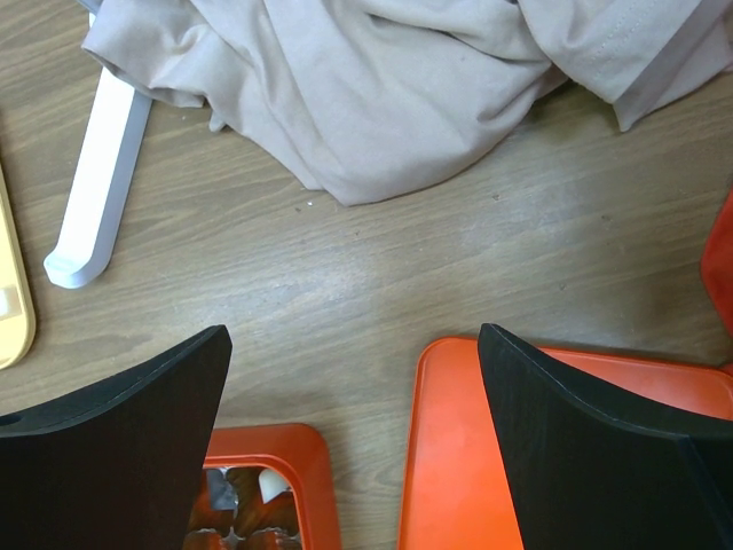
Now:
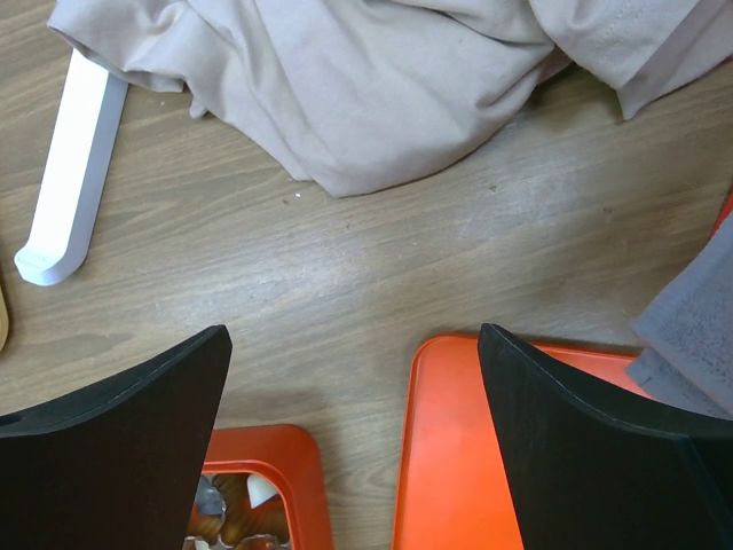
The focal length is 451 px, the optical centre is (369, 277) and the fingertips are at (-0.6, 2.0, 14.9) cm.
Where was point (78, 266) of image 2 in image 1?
[102, 270]
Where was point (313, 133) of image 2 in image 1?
[324, 145]
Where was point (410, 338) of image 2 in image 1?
[416, 340]
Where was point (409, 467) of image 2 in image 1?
[414, 467]
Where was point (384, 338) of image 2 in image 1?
[391, 340]
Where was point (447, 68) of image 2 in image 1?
[450, 84]
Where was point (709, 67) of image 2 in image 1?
[701, 82]
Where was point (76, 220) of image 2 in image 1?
[101, 227]
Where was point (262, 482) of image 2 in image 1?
[274, 478]
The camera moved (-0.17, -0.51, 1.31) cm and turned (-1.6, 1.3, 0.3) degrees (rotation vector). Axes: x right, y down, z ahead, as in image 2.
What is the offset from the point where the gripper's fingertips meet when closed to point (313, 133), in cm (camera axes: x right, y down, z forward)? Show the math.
In image 1: (324, 145)
Lens distortion: small
Without the rotation = (324, 145) rotated by (1.6, -1.3, -0.3) degrees = (312, 131)
Disparity in y = 131 − 133 = -2 px, too small to triangulate
Estimated depth ≈ 26.0 cm
Right of the camera = (x − centre x) × depth / focal length = (313 − 369) × 26.0 / 451 = -3.2 cm
Down from the camera = (y − centre y) × depth / focal length = (133 − 277) × 26.0 / 451 = -8.3 cm
Offset = (right, down, depth) − fingertips = (-3.2, -8.3, 26.0) − (-0.6, 2.0, 14.9) = (-2.6, -10.3, 11.1) cm
Would the fingertips close on that exact spot? no
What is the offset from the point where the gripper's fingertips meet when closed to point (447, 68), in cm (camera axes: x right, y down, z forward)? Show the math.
In image 1: (450, 84)
Lens distortion: small
Without the rotation = (450, 84) rotated by (1.6, -1.3, -0.3) degrees = (439, 69)
Disparity in x = 439 − 447 = -8 px, too small to triangulate
Estimated depth ≈ 22.6 cm
Right of the camera = (x − centre x) × depth / focal length = (447 − 369) × 22.6 / 451 = 3.9 cm
Down from the camera = (y − centre y) × depth / focal length = (68 − 277) × 22.6 / 451 = -10.5 cm
Offset = (right, down, depth) − fingertips = (3.9, -10.5, 22.6) − (-0.6, 2.0, 14.9) = (4.5, -12.5, 7.7) cm
Would the fingertips close on that exact spot? no
